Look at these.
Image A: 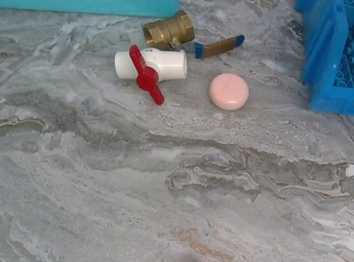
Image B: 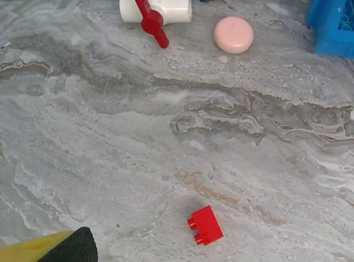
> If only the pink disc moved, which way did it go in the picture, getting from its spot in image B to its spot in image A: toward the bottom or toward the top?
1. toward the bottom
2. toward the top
1
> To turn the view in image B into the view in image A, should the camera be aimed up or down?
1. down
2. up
2
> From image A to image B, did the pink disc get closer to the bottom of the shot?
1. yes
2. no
2
